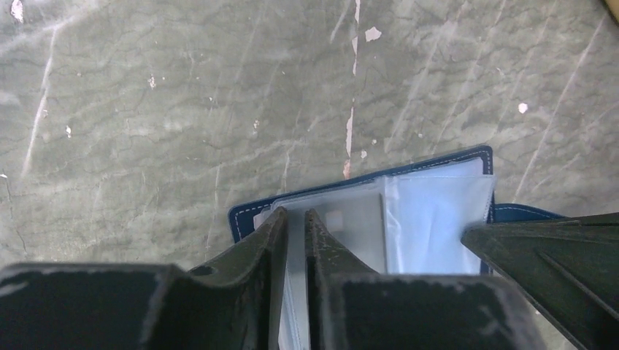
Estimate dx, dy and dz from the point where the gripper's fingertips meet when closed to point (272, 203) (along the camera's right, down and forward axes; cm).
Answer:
(-1.2, -0.4, 0.8)

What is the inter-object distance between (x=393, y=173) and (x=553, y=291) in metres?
0.097

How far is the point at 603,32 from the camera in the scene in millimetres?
202

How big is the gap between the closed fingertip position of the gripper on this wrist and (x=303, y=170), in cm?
2.4

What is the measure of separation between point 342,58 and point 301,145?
47mm

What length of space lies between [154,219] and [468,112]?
0.585 ft

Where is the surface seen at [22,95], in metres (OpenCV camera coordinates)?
(-0.110, -0.032, 0.120)

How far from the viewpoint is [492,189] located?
0.197m

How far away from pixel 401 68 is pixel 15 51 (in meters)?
0.165

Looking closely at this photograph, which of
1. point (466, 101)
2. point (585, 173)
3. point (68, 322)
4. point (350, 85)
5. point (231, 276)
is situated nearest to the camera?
point (68, 322)

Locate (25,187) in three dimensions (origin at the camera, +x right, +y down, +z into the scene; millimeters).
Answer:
(-115, 4, 126)

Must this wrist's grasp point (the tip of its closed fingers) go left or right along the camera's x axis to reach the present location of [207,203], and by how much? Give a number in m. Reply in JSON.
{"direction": "left", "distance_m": 0.042}

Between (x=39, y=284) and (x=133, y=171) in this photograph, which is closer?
(x=39, y=284)

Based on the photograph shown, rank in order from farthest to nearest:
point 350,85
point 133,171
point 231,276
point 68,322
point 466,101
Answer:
1. point 466,101
2. point 350,85
3. point 133,171
4. point 231,276
5. point 68,322

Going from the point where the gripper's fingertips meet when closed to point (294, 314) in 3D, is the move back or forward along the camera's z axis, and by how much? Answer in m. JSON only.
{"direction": "forward", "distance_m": 0.023}

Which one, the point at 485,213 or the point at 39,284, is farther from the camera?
the point at 485,213

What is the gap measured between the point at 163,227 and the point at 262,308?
88mm

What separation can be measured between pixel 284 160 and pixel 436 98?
92 mm

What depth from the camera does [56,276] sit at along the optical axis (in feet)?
0.110

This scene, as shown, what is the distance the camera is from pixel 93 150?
0.430ft

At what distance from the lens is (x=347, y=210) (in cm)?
17.0

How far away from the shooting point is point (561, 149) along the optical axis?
0.697 ft

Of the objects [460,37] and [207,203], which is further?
[460,37]

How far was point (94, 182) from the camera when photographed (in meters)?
0.133

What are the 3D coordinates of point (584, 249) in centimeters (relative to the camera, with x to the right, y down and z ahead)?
(12.8, 3.4, 14.4)

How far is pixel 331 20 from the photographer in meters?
0.149

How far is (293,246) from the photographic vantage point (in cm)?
16.5
